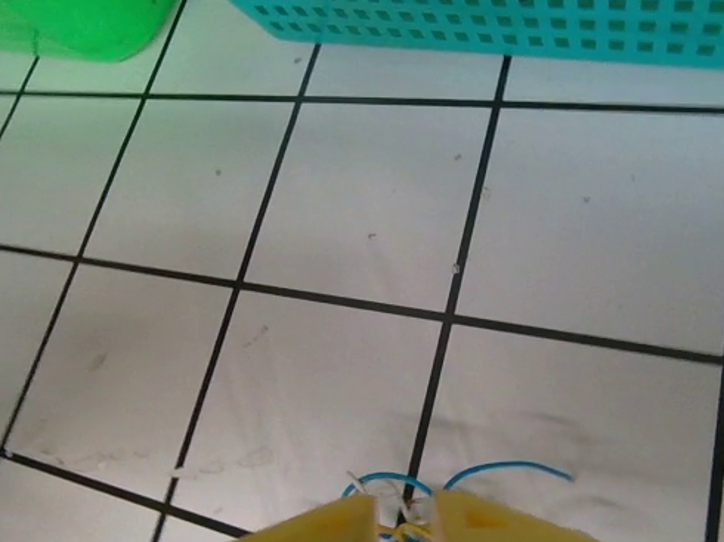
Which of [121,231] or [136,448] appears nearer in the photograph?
[136,448]

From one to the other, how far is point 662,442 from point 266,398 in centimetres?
15.1

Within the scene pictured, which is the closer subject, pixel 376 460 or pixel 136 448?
pixel 376 460

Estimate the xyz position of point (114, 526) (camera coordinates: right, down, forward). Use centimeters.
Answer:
(-10.5, 10.8, 24.5)

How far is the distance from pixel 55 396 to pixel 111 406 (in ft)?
0.114

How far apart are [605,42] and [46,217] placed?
0.958 ft

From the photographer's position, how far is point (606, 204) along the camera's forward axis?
22.5cm

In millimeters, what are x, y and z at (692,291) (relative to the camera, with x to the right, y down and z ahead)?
(118, 7, 202)

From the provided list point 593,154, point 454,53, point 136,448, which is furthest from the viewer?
point 454,53

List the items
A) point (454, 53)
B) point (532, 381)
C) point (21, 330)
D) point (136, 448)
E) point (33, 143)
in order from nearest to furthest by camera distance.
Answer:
1. point (532, 381)
2. point (136, 448)
3. point (454, 53)
4. point (21, 330)
5. point (33, 143)

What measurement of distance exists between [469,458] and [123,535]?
15.0 cm

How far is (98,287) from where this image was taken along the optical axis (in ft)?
0.976

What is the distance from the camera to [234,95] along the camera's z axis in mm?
315

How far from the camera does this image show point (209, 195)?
0.295 m

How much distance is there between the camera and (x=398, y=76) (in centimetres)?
28.3

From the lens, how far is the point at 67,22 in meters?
0.313

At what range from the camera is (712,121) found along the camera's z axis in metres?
0.223

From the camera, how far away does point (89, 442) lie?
265 millimetres

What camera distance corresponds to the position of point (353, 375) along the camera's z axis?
9.20 inches

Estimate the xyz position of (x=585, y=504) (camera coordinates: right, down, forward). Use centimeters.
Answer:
(7.6, 7.9, 18.8)

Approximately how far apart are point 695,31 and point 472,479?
0.177m

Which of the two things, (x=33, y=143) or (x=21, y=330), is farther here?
(x=33, y=143)

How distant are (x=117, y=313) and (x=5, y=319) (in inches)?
2.84
